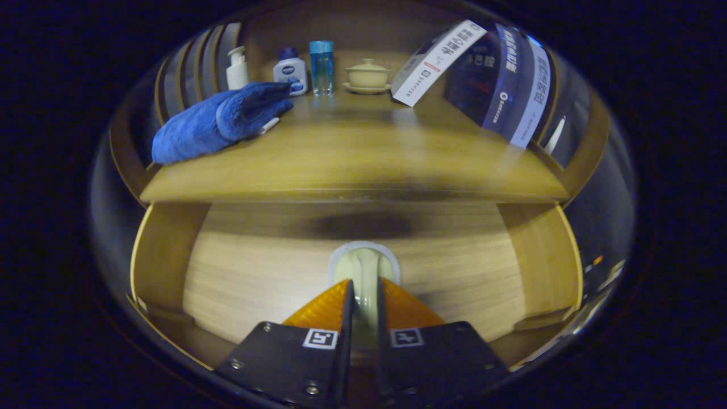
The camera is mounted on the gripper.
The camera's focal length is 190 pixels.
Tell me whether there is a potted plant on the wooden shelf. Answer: No, there is no potted plant on the shelf.
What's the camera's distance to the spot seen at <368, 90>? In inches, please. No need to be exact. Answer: Approx. 10 inches
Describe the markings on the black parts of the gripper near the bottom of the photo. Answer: Each black part has a square black-and-white marker on it.
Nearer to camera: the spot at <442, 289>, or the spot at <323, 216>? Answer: The spot at <442, 289>
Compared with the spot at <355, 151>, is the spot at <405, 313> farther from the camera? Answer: No
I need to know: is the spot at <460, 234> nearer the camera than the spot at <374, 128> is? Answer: No
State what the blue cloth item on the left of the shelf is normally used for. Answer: Drying or wiping things
